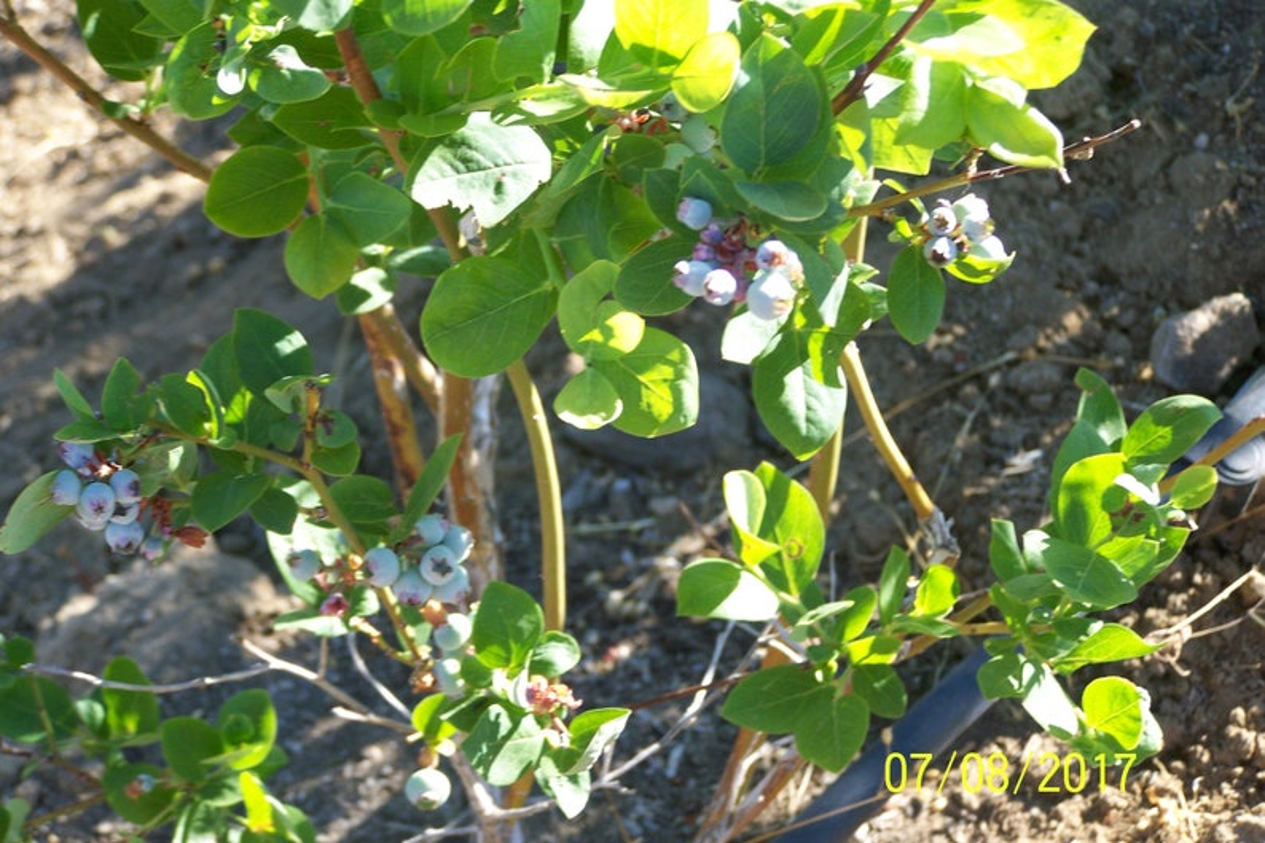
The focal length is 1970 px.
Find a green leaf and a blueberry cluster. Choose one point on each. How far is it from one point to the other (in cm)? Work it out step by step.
Green leaf: pixel (481, 169), depth ≈ 60.4 cm
Blueberry cluster: pixel (115, 502), depth ≈ 62.6 cm
Gap in the image plane ≈ 15.7 cm
Depth gap = 62.6 - 60.4 = 2.2 cm
Straight-line distance = √(gap in the image plane² + depth gap²) = √(15.7² + 2.2²) = 15.9 cm
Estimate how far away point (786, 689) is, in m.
0.707
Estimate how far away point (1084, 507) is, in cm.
67.6
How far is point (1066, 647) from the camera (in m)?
0.677
